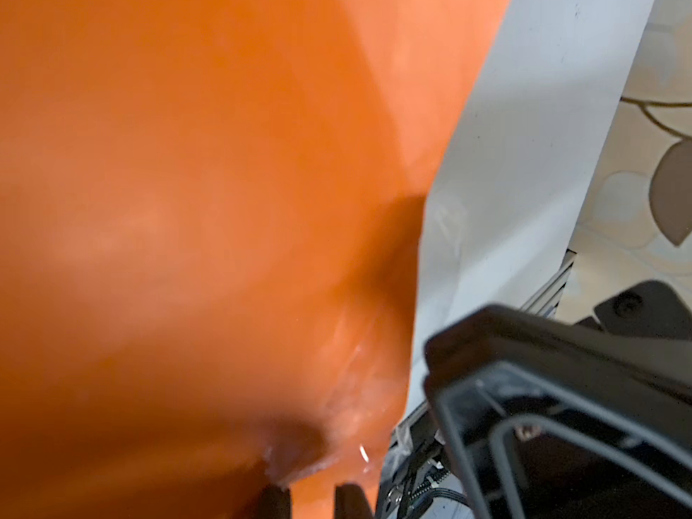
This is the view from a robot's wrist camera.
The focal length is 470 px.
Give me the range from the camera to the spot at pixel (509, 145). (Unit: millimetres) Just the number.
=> 311
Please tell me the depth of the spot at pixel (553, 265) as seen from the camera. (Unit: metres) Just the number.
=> 0.545
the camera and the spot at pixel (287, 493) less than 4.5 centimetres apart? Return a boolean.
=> false
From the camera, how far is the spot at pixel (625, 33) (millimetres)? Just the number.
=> 408
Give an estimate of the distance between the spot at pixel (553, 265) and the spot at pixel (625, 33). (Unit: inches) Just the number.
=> 9.0
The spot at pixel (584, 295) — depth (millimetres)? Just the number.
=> 641
